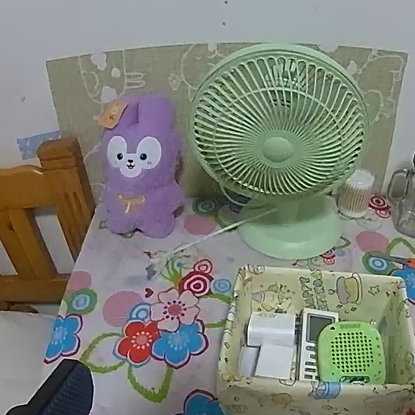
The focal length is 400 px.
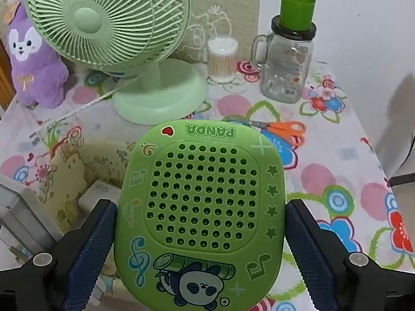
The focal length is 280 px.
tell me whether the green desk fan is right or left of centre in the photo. Left
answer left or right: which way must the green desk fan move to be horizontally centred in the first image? Left
